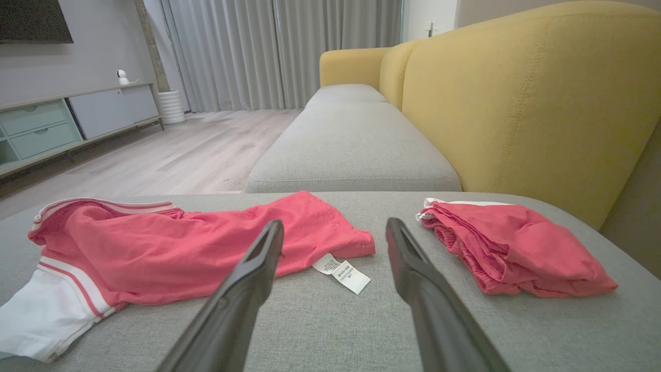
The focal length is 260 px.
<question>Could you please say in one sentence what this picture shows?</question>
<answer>Red and white clothing lies on a grey sofa in front of a gripper, with a yellow backrest and a living room behind it.</answer>
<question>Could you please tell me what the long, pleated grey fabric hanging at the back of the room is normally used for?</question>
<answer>It is a curtain, normally used to cover a window for privacy or to block light.</answer>
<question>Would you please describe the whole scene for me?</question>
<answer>Two dark gripper fingers reach over a grey upholstered seat, with red and white fabric spread out on the left and a red folded bundle on the right. A yellow sofa back curves along the right side. Behind are a pale wooden floor, a low cabinet on the left and grey curtains.</answer>
<question>Range to the folded garment at 510,248, in feet? Number only.</question>
<answer>0.7</answer>
<question>How far is the spot at pixel 561,266 away from the folded garment at 510,248, in feet? Number only.</question>
<answer>0.2</answer>
